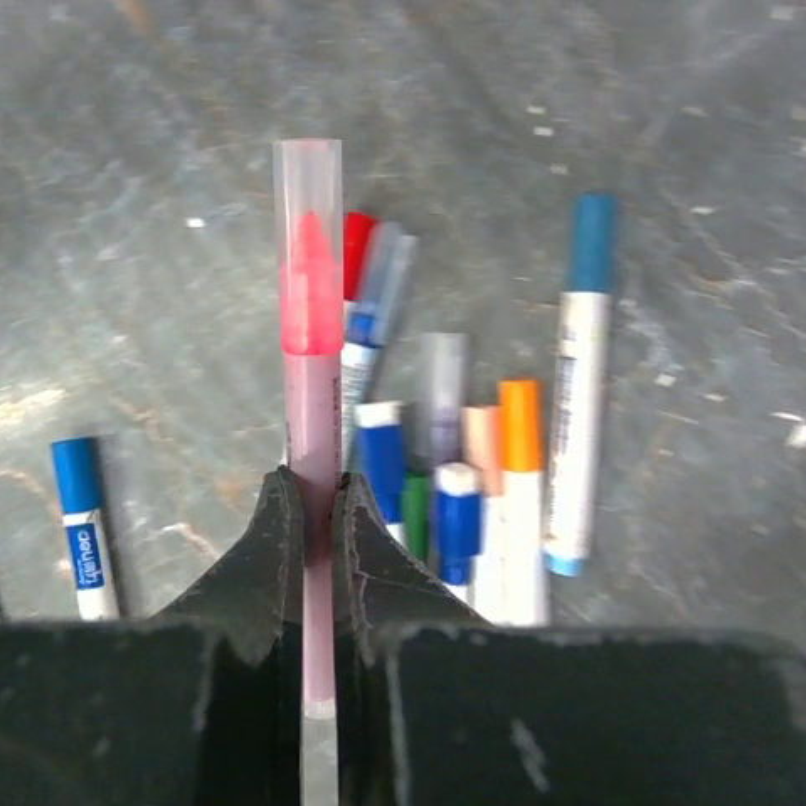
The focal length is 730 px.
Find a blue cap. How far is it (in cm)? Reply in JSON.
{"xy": [594, 214], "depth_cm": 22.8}
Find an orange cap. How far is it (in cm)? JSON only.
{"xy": [520, 387], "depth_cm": 23.9}
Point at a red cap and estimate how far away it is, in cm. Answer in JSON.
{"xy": [362, 222], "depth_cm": 25.3}
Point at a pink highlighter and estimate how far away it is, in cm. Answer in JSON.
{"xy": [307, 159], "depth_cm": 14.0}
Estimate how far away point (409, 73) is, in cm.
25.0
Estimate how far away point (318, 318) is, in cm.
13.3
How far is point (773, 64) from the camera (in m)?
0.21
